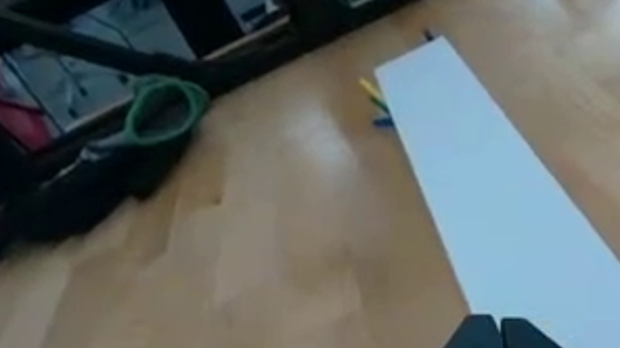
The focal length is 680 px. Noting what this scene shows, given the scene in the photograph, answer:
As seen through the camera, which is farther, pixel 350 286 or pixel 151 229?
pixel 151 229

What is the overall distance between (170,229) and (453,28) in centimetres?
32.6

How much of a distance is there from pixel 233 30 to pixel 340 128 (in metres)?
0.551

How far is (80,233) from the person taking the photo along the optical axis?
622 millimetres

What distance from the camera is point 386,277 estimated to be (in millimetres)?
361

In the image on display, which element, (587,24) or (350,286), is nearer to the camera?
(350,286)

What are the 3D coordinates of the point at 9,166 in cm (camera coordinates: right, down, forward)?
(-29.8, -0.5, 74.5)

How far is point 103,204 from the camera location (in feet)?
2.054

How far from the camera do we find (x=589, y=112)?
41.1 centimetres

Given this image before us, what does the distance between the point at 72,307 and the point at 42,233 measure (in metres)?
0.151

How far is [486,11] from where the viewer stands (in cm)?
65.6

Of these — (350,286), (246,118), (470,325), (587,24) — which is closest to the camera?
(470,325)

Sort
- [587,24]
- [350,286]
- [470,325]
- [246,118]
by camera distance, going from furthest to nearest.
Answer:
1. [246,118]
2. [587,24]
3. [350,286]
4. [470,325]

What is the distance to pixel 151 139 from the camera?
0.636 m

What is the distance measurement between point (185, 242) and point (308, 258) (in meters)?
0.133

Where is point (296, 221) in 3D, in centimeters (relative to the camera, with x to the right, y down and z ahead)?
(-0.8, 3.2, 46.3)

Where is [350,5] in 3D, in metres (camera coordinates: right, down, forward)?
(0.048, -0.185, 0.772)

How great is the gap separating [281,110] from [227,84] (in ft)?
0.455

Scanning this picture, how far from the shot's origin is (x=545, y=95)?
45.6cm

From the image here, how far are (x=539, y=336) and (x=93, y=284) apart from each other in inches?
18.60

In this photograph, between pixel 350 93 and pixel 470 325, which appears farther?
pixel 350 93

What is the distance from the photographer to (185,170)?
64.3 centimetres

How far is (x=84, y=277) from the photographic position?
0.538 m
